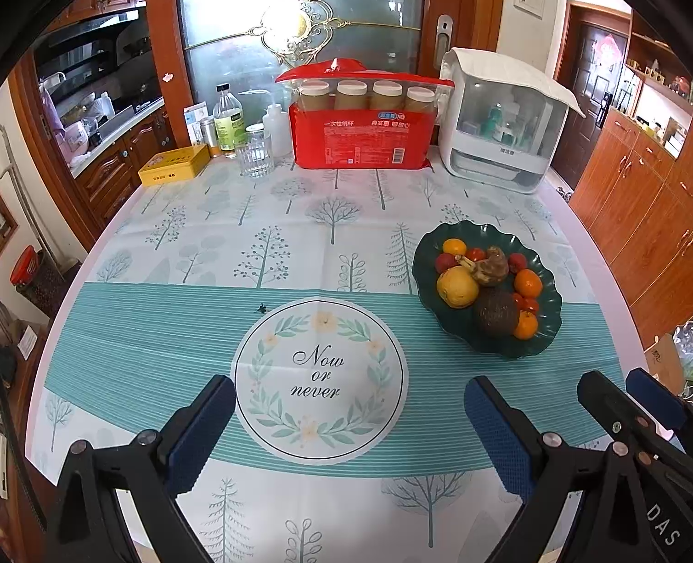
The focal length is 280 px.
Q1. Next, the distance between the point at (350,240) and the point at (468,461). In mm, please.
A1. ~346 mm

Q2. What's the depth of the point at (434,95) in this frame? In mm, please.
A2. ~443 mm

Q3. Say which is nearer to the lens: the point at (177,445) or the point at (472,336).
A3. the point at (177,445)

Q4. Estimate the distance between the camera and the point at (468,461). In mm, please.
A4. ~237 mm

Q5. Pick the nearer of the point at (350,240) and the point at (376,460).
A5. the point at (376,460)

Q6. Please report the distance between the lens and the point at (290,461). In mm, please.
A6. ~241 mm

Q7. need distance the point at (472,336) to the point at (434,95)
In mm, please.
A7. ~447 mm

